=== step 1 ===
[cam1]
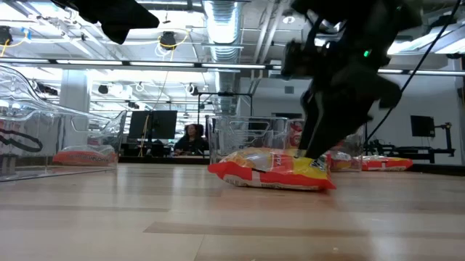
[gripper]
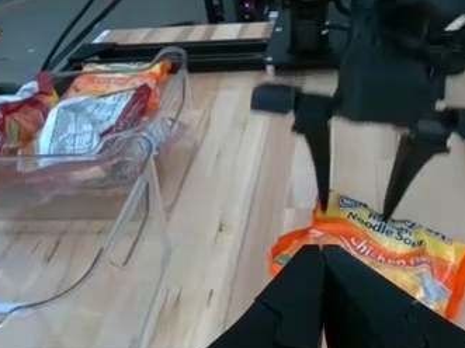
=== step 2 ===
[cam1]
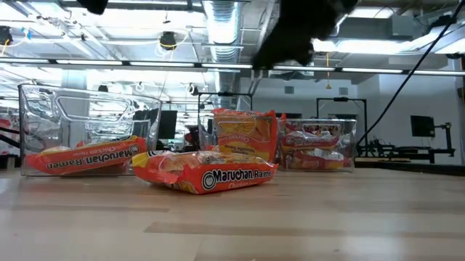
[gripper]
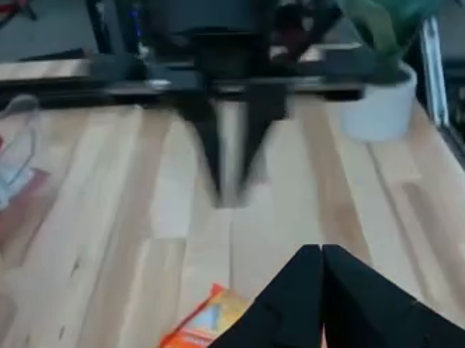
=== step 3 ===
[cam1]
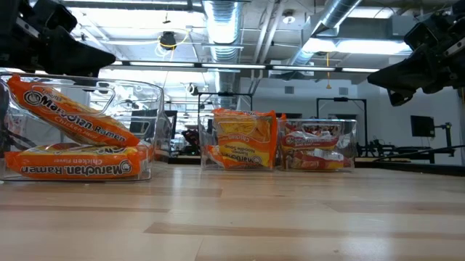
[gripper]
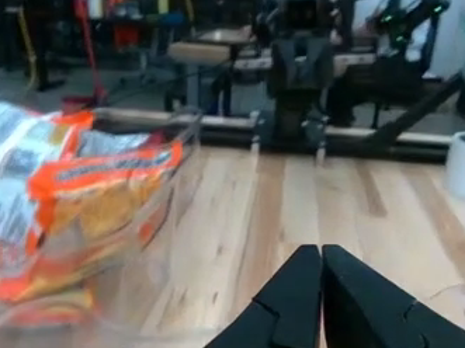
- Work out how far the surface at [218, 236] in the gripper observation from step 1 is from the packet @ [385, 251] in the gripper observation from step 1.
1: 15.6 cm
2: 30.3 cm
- 1: 15.6 cm
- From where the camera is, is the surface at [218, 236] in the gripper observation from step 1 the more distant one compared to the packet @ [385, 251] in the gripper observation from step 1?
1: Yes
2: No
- 1: Yes
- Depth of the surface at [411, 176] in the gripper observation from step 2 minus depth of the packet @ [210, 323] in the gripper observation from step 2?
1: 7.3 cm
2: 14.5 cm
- 2: 14.5 cm
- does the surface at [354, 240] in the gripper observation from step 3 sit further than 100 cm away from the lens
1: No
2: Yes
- 1: No
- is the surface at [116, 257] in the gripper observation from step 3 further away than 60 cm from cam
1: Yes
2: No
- 2: No
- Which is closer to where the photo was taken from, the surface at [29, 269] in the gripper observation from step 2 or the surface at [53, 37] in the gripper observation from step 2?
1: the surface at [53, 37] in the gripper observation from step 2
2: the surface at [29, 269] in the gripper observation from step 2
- 2: the surface at [29, 269] in the gripper observation from step 2
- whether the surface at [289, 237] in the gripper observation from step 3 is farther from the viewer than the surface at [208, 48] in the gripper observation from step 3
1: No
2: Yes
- 1: No
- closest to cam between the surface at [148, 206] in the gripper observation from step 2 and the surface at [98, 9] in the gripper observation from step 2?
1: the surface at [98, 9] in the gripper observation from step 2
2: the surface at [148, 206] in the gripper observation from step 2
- 2: the surface at [148, 206] in the gripper observation from step 2
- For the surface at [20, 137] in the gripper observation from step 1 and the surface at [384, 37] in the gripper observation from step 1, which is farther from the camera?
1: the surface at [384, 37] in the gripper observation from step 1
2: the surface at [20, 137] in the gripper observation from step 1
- 2: the surface at [20, 137] in the gripper observation from step 1
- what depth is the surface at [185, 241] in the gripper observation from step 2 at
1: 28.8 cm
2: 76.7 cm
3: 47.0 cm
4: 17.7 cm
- 3: 47.0 cm
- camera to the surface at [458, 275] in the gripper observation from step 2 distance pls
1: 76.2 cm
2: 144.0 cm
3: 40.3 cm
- 3: 40.3 cm
